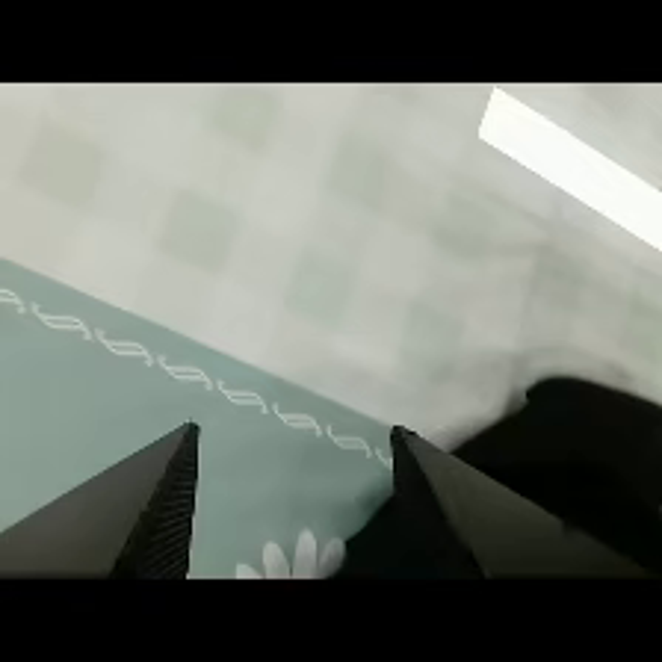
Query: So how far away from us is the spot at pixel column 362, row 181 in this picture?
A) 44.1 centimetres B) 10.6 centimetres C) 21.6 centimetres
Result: A) 44.1 centimetres
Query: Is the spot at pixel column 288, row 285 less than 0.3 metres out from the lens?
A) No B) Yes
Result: A) No
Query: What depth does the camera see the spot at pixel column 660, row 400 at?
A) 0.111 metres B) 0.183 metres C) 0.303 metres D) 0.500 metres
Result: D) 0.500 metres
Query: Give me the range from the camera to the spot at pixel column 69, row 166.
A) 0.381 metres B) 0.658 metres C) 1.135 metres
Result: A) 0.381 metres
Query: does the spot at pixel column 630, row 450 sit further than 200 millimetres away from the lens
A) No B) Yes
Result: B) Yes
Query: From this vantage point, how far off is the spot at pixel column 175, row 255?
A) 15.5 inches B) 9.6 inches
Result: A) 15.5 inches
